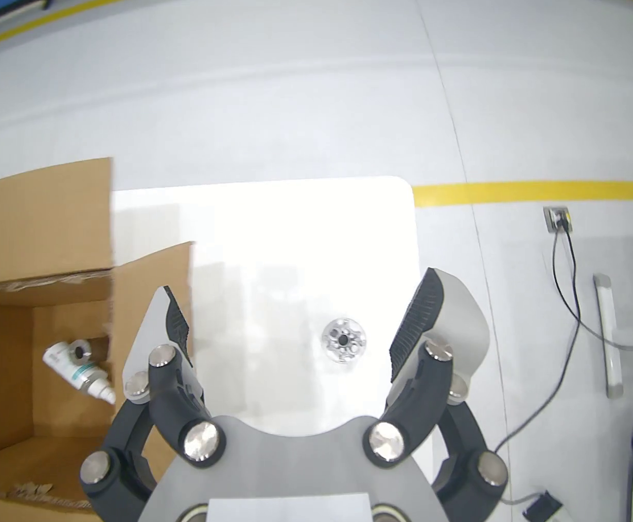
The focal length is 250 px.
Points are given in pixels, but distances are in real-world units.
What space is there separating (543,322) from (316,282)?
3.302ft

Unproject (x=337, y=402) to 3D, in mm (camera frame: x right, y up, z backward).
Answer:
(31, -204, -356)

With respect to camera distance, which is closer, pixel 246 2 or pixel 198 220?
pixel 198 220

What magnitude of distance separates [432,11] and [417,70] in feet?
1.58

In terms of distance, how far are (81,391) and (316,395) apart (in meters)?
0.33

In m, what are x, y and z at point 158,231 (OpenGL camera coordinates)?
(-0.257, 0.046, -0.395)

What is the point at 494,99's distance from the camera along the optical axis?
115.8 centimetres

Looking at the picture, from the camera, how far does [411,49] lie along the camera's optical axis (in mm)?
1222

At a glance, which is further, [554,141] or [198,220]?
[554,141]

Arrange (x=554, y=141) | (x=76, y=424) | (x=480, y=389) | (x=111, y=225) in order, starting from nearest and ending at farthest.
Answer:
(x=111, y=225) < (x=76, y=424) < (x=480, y=389) < (x=554, y=141)

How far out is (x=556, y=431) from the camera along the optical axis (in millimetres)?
808

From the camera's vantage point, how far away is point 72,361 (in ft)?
1.11

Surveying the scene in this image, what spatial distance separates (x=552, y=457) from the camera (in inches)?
31.06

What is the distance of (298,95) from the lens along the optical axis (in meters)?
1.17

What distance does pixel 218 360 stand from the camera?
36.5 cm

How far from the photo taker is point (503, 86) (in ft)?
3.86

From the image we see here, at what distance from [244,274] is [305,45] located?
1431mm
